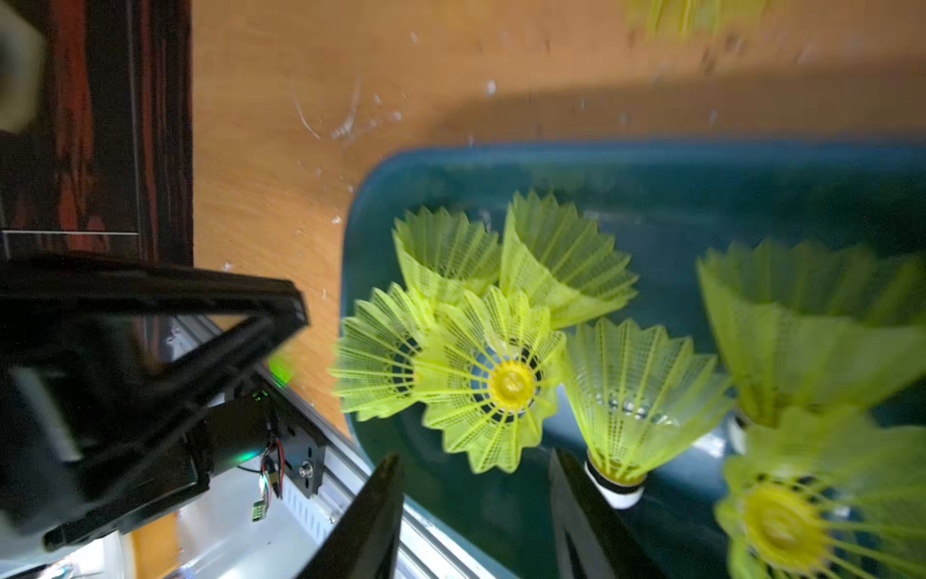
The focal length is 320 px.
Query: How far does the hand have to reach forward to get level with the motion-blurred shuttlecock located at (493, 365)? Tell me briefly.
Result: Estimated 55 millimeters.
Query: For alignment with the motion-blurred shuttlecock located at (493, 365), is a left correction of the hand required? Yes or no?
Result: No.
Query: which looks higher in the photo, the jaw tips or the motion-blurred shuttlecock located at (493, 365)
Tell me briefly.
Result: In the photo, the motion-blurred shuttlecock located at (493, 365) appears higher than the jaw tips.
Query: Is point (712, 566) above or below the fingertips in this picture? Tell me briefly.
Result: In the picture, point (712, 566) is below the fingertips.
